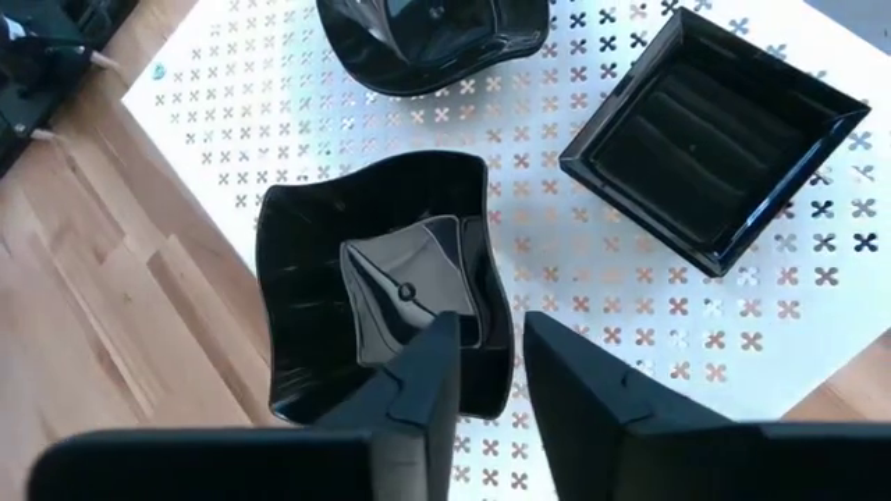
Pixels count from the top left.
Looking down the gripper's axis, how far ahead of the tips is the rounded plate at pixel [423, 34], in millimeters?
104
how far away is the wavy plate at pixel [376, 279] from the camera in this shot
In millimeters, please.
179
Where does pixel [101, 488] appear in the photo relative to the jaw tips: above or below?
Below.
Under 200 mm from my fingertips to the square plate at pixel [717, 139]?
Yep.
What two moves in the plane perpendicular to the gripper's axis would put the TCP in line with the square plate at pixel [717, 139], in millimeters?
77 right, 38 up
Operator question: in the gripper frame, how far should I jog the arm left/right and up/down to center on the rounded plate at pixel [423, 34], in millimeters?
23 left, 74 up
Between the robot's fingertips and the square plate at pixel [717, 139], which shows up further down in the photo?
The robot's fingertips.
